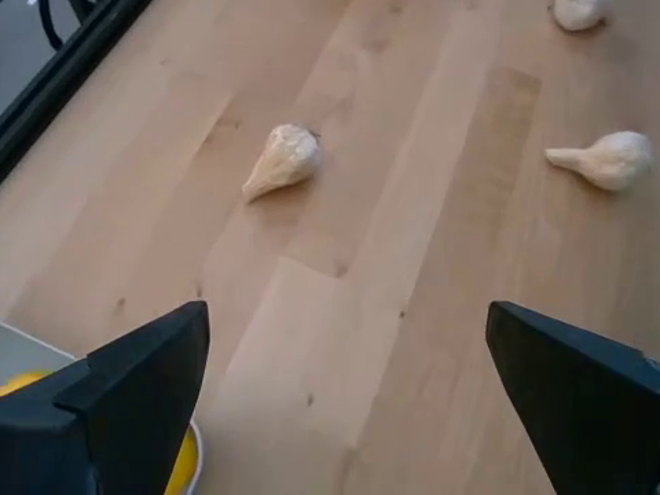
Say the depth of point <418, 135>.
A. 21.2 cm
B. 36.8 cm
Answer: B
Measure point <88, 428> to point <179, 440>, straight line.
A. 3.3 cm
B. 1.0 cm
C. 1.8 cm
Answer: A
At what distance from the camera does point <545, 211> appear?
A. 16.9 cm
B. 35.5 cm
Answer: B
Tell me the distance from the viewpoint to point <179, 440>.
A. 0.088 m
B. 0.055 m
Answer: A
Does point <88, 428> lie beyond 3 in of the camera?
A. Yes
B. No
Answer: B
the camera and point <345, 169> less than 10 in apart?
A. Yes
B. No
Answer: B
